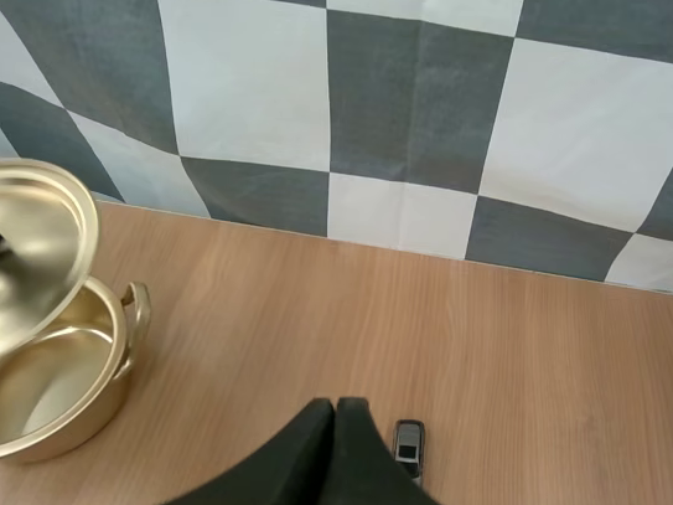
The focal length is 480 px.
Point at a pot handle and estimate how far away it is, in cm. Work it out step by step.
Location: (136, 295)
Opposite edges: (129, 372), (139, 283)
Apparent span = sqrt((139 - 129)**2 + (372 - 283)**2) = 90 px
True span ~ 7.6 cm
Distance from the camera = focal length * true span / apparent span = 480 * 7.6 / 90 = 40.5 cm
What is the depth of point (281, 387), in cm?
43.6
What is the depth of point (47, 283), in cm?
32.2
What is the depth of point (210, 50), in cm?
43.2
